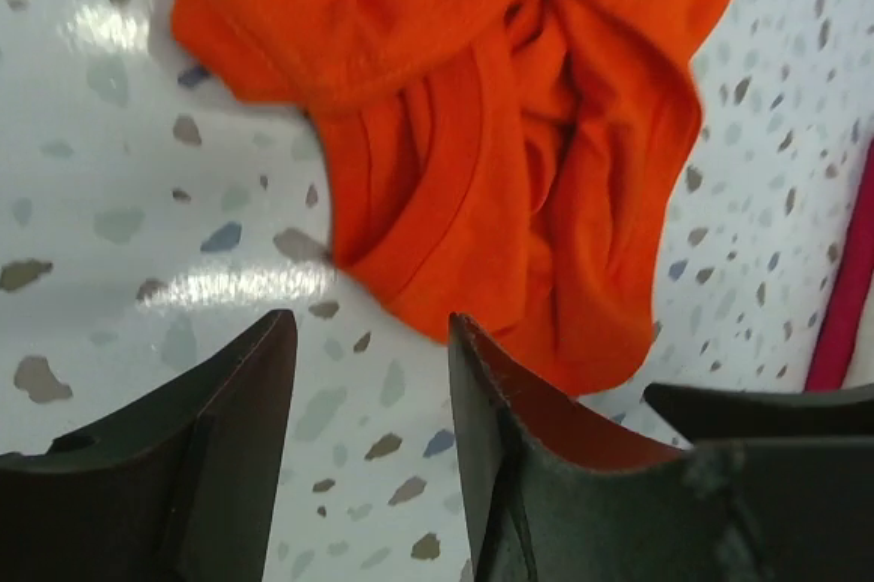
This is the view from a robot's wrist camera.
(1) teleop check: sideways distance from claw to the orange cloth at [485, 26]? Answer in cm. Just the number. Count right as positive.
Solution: 3.6
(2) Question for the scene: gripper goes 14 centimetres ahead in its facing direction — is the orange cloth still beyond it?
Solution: nope
